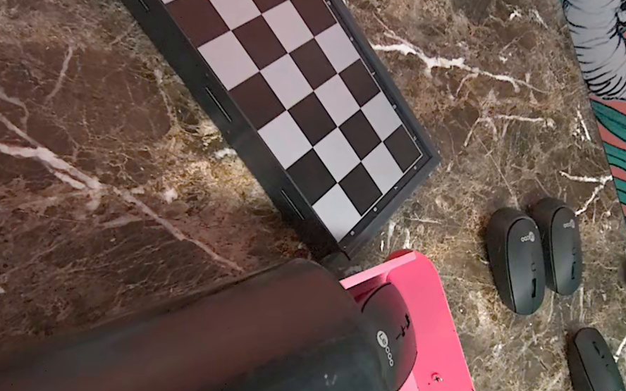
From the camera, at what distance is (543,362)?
42.6 centimetres

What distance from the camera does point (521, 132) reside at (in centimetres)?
50.3

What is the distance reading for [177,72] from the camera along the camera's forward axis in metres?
0.336

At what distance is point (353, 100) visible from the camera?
1.164 ft

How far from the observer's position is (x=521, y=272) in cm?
40.9

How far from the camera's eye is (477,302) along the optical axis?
408mm

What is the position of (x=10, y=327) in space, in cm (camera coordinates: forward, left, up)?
(25.6, 15.0, -6.5)

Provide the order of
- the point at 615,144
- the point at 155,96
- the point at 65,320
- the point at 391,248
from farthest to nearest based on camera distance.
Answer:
the point at 615,144
the point at 391,248
the point at 155,96
the point at 65,320

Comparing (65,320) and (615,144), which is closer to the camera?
(65,320)

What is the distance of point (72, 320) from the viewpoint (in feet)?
0.881

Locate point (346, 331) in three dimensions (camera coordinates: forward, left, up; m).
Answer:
(0.132, -0.010, -0.037)

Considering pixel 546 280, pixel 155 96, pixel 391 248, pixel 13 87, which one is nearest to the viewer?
pixel 13 87

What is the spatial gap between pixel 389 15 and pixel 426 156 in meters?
0.146

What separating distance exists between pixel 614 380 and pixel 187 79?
1.532ft

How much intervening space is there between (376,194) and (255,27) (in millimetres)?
128

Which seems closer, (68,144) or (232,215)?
(68,144)

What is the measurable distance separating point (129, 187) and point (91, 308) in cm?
7.0

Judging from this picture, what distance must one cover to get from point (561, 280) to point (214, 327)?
0.428 meters

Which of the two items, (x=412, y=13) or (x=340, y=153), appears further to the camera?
(x=412, y=13)

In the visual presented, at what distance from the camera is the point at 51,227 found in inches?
10.97

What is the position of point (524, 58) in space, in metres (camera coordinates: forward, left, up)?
(0.542, -0.246, 0.146)

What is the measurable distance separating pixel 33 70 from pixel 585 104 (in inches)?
22.78

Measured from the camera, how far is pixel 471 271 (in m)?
0.414
